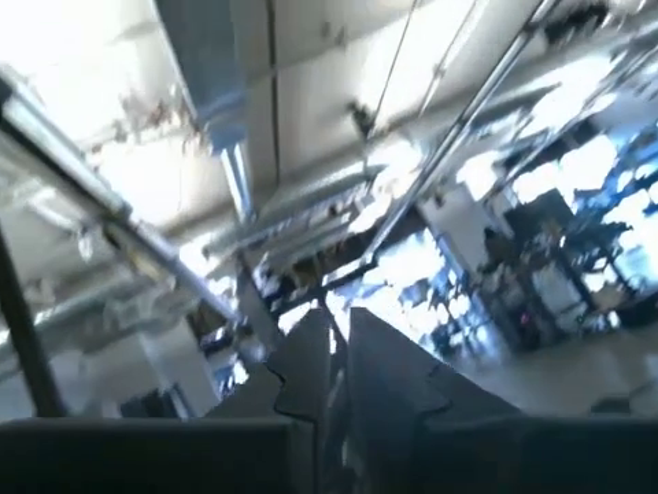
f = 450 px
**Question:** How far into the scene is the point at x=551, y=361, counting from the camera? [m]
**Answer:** about 4.16 m

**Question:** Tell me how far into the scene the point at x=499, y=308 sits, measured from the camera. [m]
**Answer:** about 4.90 m

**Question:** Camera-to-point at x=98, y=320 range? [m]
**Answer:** about 4.69 m

